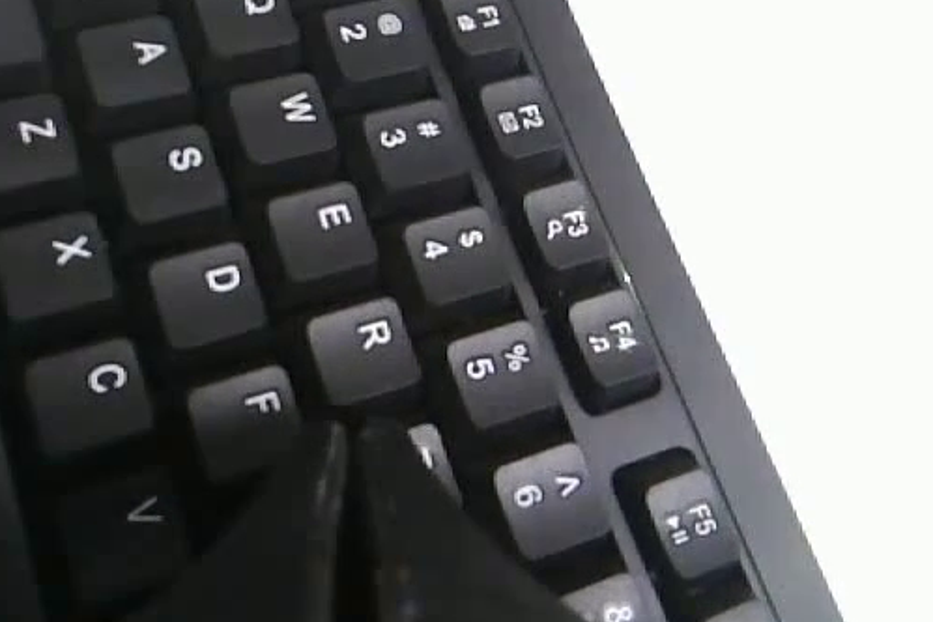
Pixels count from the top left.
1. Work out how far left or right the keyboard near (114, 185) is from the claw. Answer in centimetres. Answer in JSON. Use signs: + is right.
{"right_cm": -3.3}
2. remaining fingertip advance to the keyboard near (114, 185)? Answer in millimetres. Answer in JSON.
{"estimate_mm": 30}
